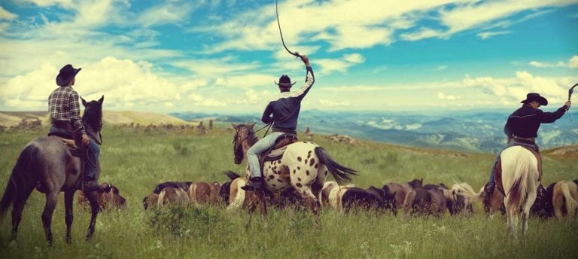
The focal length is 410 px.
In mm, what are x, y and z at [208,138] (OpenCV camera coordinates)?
(-5582, 597, 28375)

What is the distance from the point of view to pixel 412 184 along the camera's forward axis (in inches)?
532

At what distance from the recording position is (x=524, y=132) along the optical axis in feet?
26.6

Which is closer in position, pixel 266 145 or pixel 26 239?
pixel 26 239

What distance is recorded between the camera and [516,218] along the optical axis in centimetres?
802

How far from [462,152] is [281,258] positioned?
37.5 m

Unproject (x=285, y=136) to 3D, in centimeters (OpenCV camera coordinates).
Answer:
(-7, 15, 865)

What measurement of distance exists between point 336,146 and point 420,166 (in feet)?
23.4

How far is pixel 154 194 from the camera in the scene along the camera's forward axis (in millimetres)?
12094

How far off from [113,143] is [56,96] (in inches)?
843

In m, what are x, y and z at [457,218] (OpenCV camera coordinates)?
(4.21, 2.22, 10.24)

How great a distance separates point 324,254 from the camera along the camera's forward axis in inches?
262

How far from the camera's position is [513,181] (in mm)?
7910

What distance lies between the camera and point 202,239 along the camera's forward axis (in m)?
7.29

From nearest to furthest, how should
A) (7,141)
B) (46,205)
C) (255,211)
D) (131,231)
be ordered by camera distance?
(46,205), (131,231), (255,211), (7,141)

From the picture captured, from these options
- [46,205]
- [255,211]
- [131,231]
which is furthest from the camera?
[255,211]

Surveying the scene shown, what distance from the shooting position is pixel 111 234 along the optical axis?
759 centimetres

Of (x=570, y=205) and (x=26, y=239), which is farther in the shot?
(x=570, y=205)

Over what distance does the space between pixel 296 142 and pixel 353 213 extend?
301 cm

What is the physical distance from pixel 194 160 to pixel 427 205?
1314cm

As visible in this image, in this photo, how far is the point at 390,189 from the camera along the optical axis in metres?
12.7

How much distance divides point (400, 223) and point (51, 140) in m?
7.51
